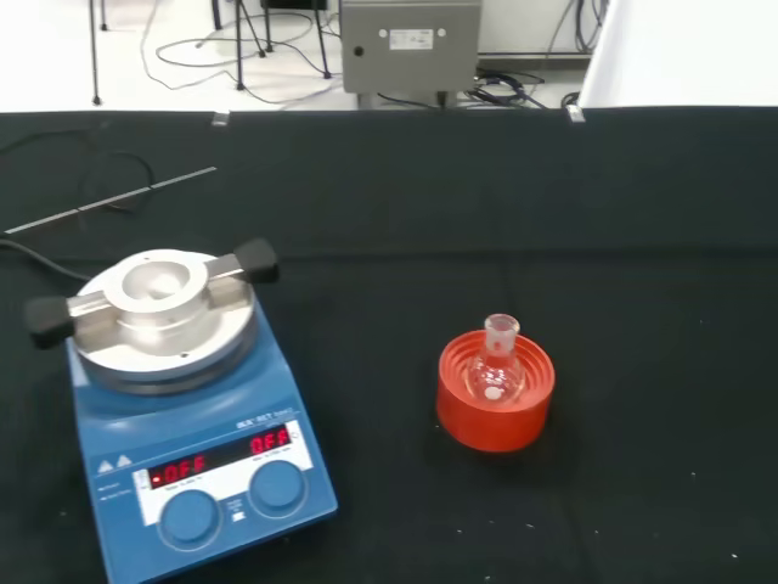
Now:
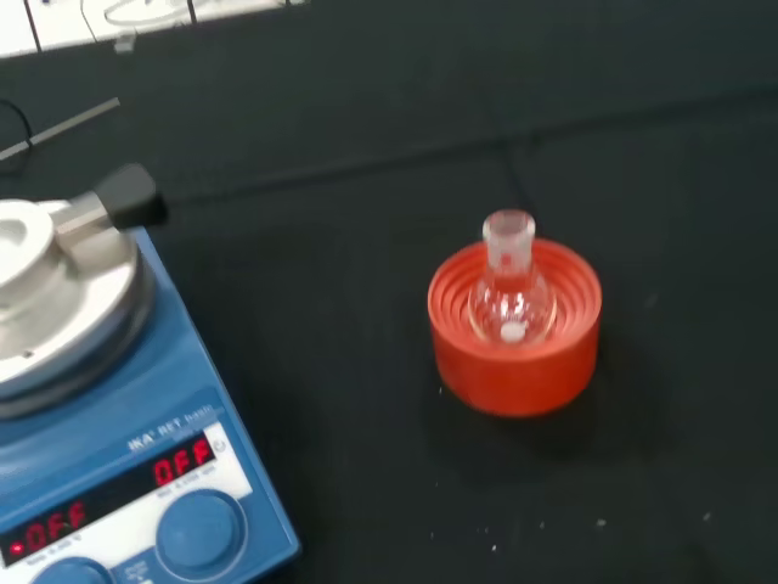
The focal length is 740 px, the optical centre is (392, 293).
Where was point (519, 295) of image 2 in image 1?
[501, 369]
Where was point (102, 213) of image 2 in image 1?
[239, 269]
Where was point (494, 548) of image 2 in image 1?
[458, 531]
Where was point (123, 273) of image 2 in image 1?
[244, 311]
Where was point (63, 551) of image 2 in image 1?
[189, 485]
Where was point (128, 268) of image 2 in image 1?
[247, 309]
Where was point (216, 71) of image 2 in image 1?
[293, 158]
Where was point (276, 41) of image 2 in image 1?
[341, 142]
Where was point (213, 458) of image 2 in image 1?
[290, 442]
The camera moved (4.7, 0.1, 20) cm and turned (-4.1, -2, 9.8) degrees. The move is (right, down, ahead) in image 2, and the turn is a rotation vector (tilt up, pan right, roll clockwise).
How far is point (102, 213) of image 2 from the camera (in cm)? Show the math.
Same point in image 1: (239, 269)
Lens distortion: small
With the camera's turn undone = (239, 269) rotated by (4.1, 2, -9.8) degrees = (259, 241)
Disparity in x = 259 - 102 = 157 px
Pixels from centre = 259 - 392 = -133 px
Depth = (focal length * move right - pixels from centre * move ahead) / disparity = (740 * 4.7 - (-133) * 20) / 157 = (3478 - (-2660)) / 157 = 6138 / 157 = 39.1 cm
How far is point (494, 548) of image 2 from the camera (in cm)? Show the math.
Same point in image 1: (458, 531)
Lens distortion: small
With the camera's turn undone = (458, 531) rotated by (4.1, 2, -9.8) degrees = (517, 458)
Disparity in y = 458 - 548 = -90 px
Pixels from centre = 458 - 293 = 165 px
Depth = (focal length * move down - pixels from centre * move ahead) / disparity = (740 * 0.1 - 165 * 20) / (-90) = (74 - 3300) / (-90) = -3226 / (-90) = 35.8 cm
